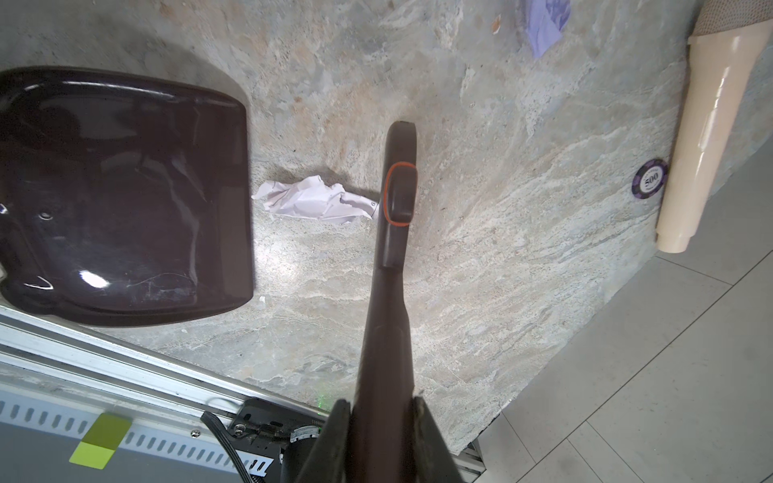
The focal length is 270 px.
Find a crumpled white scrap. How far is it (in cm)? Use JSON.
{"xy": [309, 200], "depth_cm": 24.4}
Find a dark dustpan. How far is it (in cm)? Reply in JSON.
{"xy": [125, 188], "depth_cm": 20.5}
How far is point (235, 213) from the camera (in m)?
0.235
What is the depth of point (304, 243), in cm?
25.9
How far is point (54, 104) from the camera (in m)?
0.178
